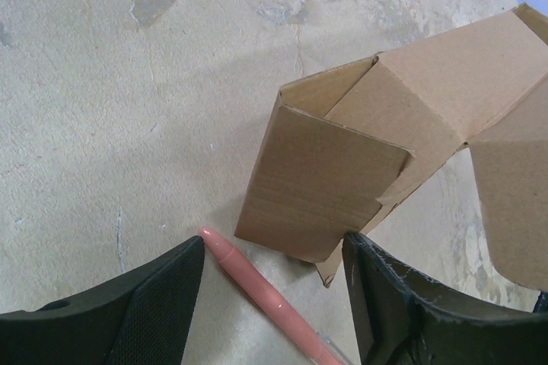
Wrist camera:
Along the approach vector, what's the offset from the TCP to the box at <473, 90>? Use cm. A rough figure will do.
roughly 4 cm
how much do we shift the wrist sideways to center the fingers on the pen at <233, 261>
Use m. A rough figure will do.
left by 0.02 m
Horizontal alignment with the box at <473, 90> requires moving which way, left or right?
right
